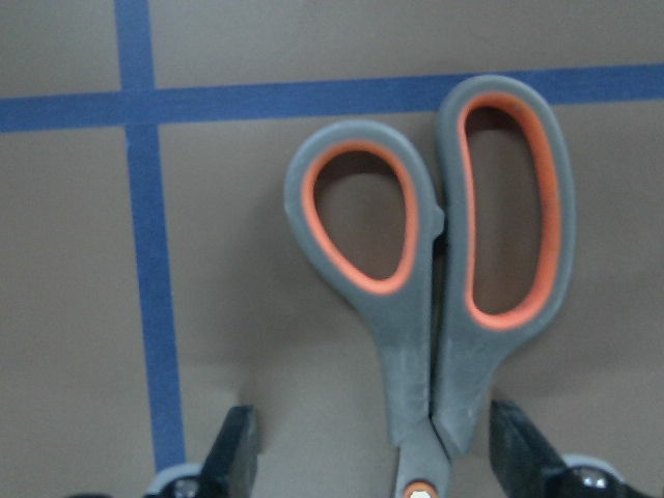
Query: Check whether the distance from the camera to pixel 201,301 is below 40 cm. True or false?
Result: true
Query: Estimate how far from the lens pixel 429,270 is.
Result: 13.4 cm
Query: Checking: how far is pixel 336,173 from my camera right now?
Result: 14.1 cm
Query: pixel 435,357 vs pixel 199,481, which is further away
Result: pixel 435,357
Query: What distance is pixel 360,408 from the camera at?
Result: 14.8 cm
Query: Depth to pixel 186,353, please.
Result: 14.8 cm
